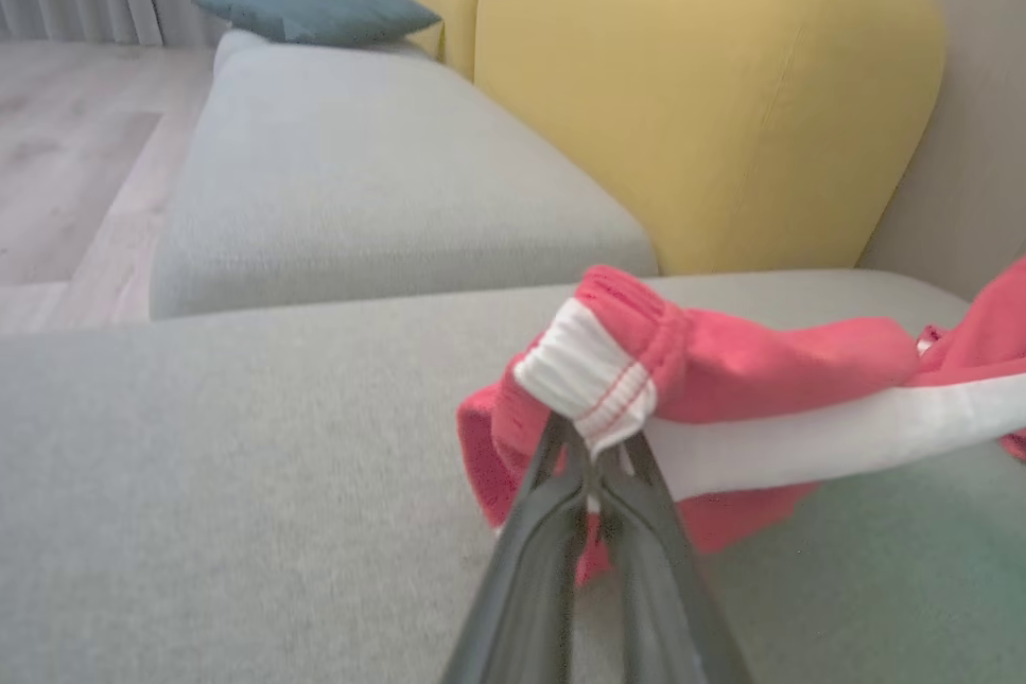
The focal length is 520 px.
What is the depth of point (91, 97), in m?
1.765
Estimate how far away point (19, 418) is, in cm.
24.2
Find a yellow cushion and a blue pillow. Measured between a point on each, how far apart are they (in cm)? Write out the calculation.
Yellow cushion: at (724, 80), depth ~ 59.9 cm
Blue pillow: at (323, 9), depth ~ 127.1 cm
Gap across the image ~ 100.4 cm
Depth gap = 127.1 - 59.9 = 67.2 cm
Straight-line distance = sqrt(gap across the image**2 + depth gap**2) = sqrt(100.4**2 + 67.2**2) = 120.8 cm
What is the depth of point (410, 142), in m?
0.698
